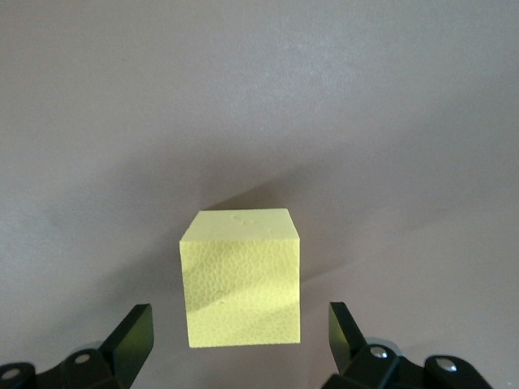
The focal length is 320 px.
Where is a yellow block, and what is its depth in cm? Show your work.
Pixel: (238, 254)
Opposite edges: (183, 279), (298, 276)
Size in pixels = sqrt((298 - 183)**2 + (279 - 276)**2) = 115 px
Actual size ~ 5.9 cm
Depth = focal length * actual size / size in pixels = 320 * 5.9 / 115 = 16.4 cm
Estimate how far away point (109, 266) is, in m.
0.219
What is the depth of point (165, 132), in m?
0.201
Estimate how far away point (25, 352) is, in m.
0.232
